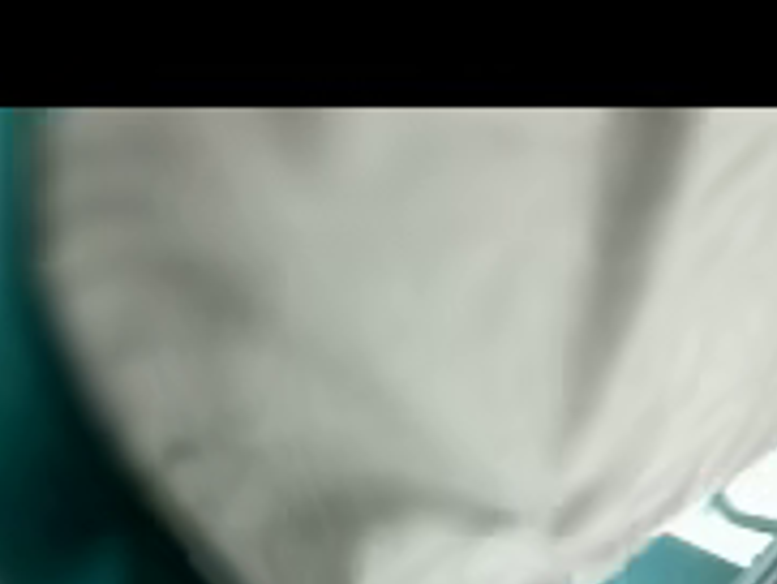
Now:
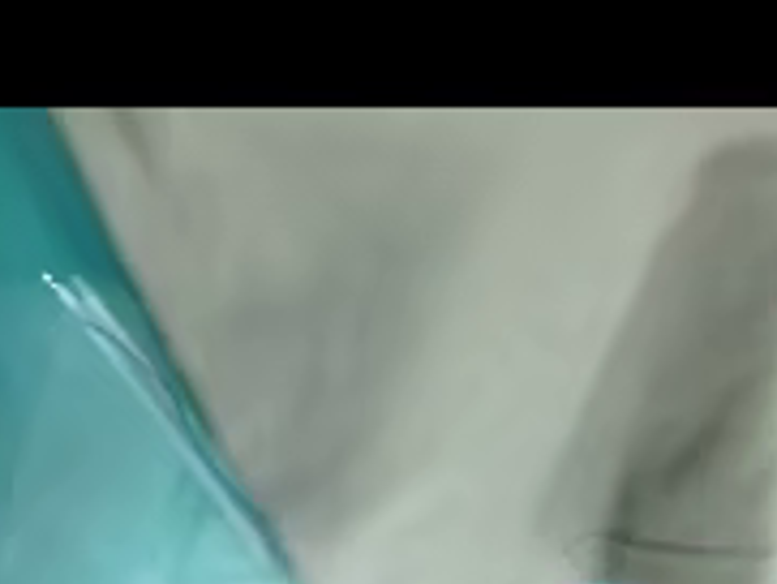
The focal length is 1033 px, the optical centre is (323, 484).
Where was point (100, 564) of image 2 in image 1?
out of view
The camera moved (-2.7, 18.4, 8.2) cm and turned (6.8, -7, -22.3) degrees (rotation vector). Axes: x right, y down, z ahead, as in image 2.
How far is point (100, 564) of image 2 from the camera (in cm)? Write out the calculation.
Same point in image 1: out of view, so can't triangulate
Depth by eye ~ 22.2 cm
